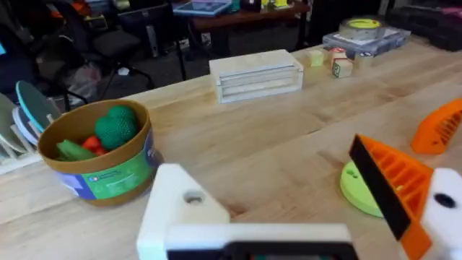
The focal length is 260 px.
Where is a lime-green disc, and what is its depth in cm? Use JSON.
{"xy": [354, 187], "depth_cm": 33.5}
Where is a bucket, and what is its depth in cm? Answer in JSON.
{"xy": [106, 179], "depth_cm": 32.0}
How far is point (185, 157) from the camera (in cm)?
43.2
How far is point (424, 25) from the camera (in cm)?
71.0
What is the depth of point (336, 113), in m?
0.493
